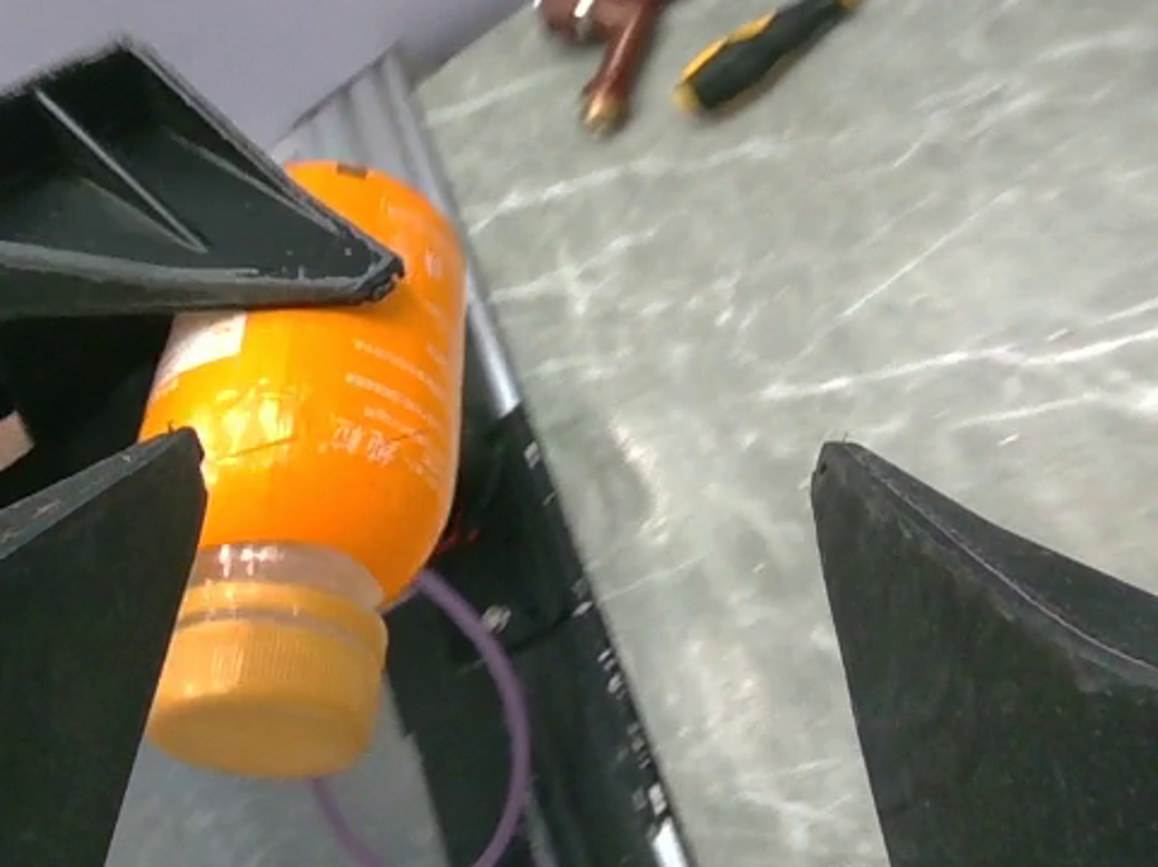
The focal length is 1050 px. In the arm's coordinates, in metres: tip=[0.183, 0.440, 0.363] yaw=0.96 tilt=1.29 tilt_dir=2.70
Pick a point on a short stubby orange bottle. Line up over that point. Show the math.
Short stubby orange bottle: pixel (316, 391)
Going straight down, the gripper lands at: (972, 643)
Error right in the image ≈ -0.047 m
Error up in the image ≈ 0.021 m
Image right, in the arm's axes = (cos(yaw), sin(yaw)) = (cos(0.96), sin(0.96)) = (0.574, 0.819)
Image up, in the arm's axes = (-sin(yaw), cos(yaw)) = (-0.819, 0.574)
Move = error right × image right + error up × image up = -0.047 × (0.574, 0.819) + 0.021 × (-0.819, 0.574) = (-0.044, -0.026) m
Goal = tip + move = (0.183, 0.440) + (-0.044, -0.026) = (0.139, 0.414) m
Distance to move = √((-0.044)² + (-0.026)²) = 0.051 m
Already lined up (within 0.02 m)? 0.051 ≥ 0.02, so no
